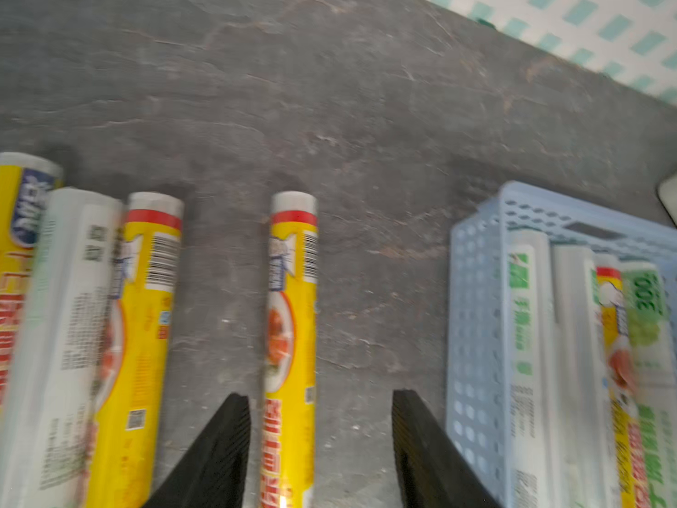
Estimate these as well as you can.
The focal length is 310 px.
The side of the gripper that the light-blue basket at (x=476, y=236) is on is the right.
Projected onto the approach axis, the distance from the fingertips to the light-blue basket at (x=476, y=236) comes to 19.2 centimeters.
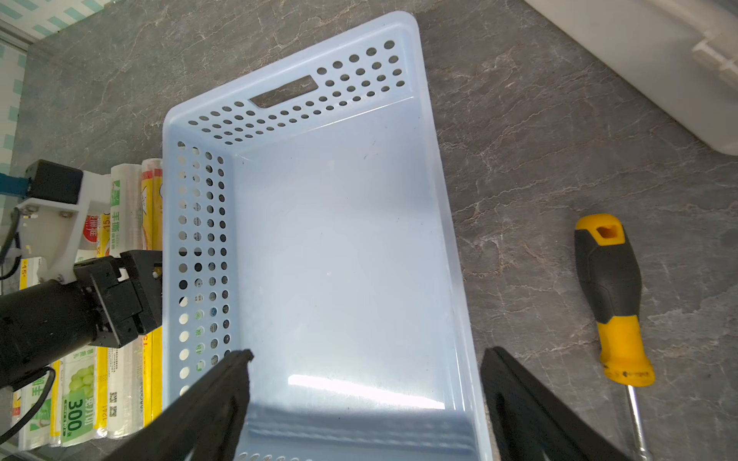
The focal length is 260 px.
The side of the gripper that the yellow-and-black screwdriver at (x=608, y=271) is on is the right.
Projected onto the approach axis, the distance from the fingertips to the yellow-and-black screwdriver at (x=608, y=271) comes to 8.2 centimeters.
